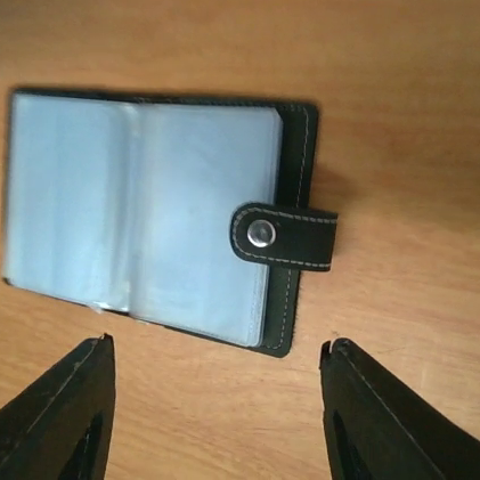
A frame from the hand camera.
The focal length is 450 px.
The image puts the card holder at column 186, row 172 at a depth of 19 centimetres.
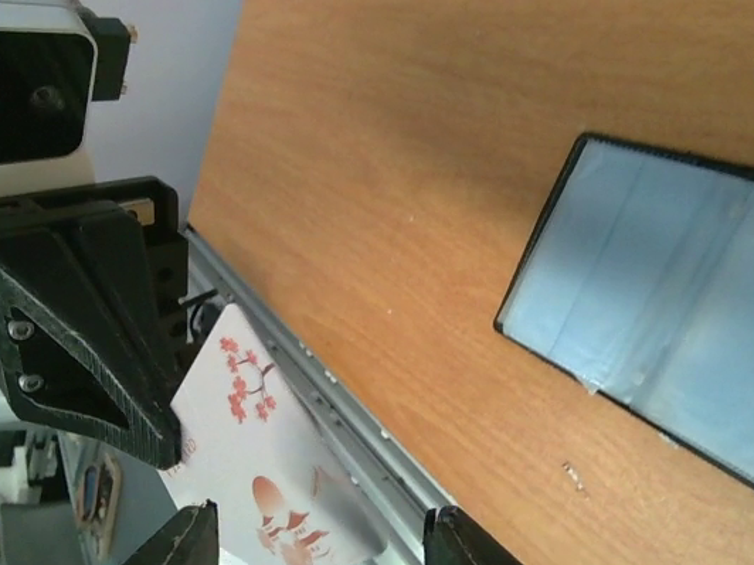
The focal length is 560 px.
The image puts the card holder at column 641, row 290 at a depth of 23 centimetres.
